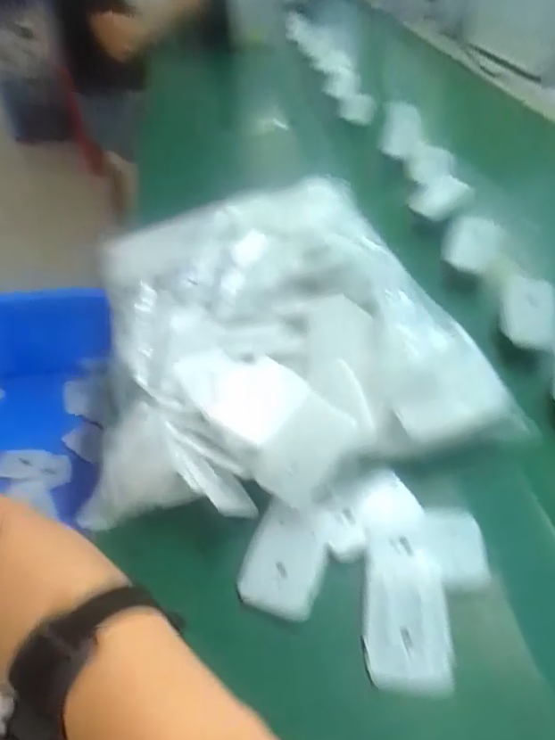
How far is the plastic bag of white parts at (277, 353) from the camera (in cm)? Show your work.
Endpoints: (105, 434), (527, 431)
Actual span ≈ 34.3 cm
Span in the image = √((527 − 105)² + (434 − 431)²) = 422 px
Focal length ≈ 520 px
Depth = focal length × actual span ÷ span in the image = 520 × 34.3 ÷ 422 = 42.3 cm
